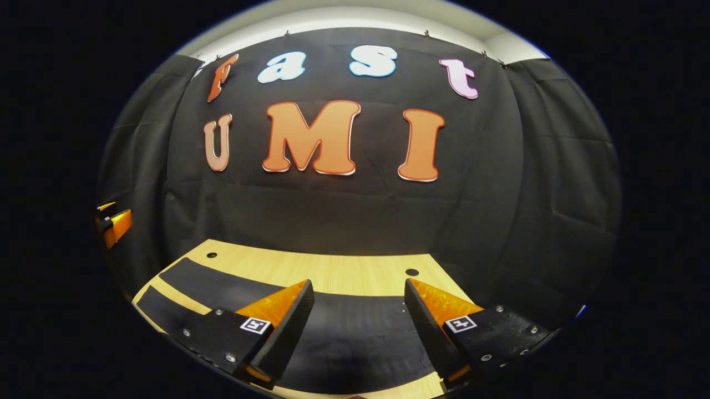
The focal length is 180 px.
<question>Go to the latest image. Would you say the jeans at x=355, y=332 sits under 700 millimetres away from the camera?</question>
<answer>yes</answer>
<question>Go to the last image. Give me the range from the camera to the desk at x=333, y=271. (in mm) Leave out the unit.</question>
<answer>635</answer>
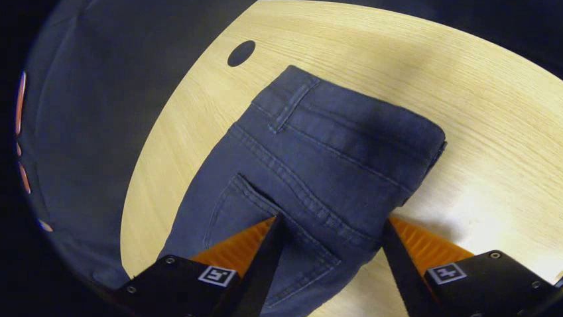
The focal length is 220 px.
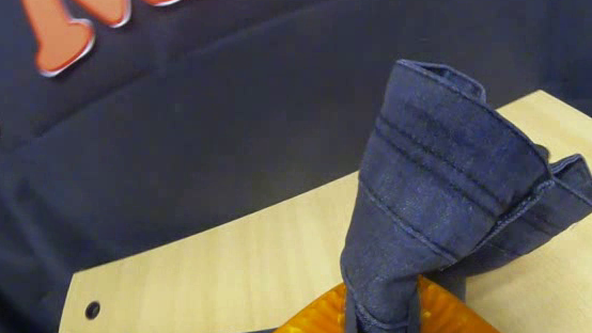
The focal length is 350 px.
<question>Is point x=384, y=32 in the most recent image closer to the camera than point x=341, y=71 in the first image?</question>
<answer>yes</answer>
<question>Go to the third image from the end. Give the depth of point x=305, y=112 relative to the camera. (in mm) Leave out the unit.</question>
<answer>576</answer>
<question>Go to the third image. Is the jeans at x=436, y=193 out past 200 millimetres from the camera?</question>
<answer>no</answer>
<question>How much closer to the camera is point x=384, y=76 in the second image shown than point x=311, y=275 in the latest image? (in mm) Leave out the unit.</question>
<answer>284</answer>
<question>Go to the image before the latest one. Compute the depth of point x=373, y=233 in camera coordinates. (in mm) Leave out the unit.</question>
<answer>128</answer>
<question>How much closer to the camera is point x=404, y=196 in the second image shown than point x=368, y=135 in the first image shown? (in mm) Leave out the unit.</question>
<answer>483</answer>
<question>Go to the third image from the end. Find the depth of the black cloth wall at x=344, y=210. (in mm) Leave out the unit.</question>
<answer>693</answer>
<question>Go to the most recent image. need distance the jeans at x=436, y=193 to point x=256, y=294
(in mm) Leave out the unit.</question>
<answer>427</answer>
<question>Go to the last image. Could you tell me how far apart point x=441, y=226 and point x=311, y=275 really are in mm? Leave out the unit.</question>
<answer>381</answer>
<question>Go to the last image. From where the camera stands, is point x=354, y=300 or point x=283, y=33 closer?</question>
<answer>point x=354, y=300</answer>
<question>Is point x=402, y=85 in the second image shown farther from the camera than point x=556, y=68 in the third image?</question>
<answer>no</answer>
